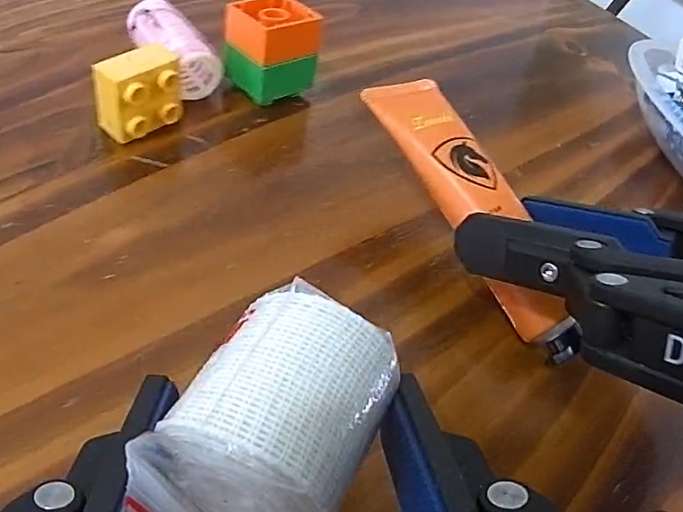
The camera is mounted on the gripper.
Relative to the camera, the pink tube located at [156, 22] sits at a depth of 10 inches.
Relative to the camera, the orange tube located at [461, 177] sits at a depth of 7 inches.
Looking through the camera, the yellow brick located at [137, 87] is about 8 inches away.
